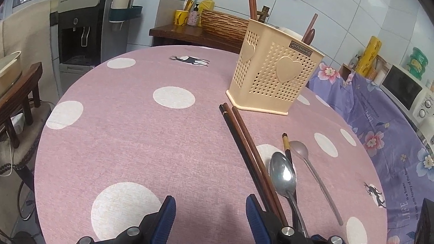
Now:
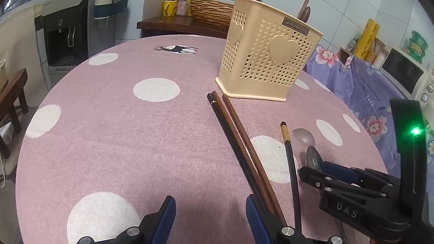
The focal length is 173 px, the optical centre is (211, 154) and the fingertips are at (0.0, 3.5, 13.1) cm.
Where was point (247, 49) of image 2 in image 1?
[257, 68]
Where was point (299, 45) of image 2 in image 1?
[303, 66]
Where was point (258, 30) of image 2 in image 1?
[267, 51]
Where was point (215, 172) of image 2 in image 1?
[227, 172]
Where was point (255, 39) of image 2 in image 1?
[265, 59]
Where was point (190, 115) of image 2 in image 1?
[205, 123]
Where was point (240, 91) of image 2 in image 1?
[248, 104]
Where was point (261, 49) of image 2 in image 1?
[269, 68]
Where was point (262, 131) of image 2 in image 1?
[266, 140]
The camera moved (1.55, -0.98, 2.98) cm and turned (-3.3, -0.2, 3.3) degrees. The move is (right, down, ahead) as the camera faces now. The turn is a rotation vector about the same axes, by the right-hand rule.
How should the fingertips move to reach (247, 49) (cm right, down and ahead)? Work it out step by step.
Same point in image 1: (257, 68)
Lens distortion: too large to triangulate
Depth by eye ≈ 19.7 cm
Right of the camera ≈ 4.8 cm
Down from the camera ≈ -14.1 cm
From the fingertips = (right, down, depth) − fingertips = (4.8, -14.1, 19.7) − (0.0, 3.5, 13.1) = (4.8, -17.6, 6.6) cm
Between the fingers? no
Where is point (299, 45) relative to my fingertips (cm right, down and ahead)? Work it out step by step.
Same point in image 1: (303, 66)
Lens distortion: too large to triangulate
Depth by eye ≈ 19.9 cm
Right of the camera ≈ 13.6 cm
Down from the camera ≈ -16.7 cm
From the fingertips = (right, down, depth) − fingertips = (13.6, -16.7, 19.9) − (0.0, 3.5, 13.1) = (13.6, -20.2, 6.8) cm
Between the fingers? no
